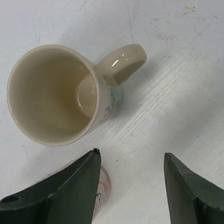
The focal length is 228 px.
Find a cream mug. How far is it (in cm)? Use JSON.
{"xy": [55, 96], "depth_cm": 28.0}
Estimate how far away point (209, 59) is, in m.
0.309
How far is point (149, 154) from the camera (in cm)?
33.9
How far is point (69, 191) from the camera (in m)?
0.088
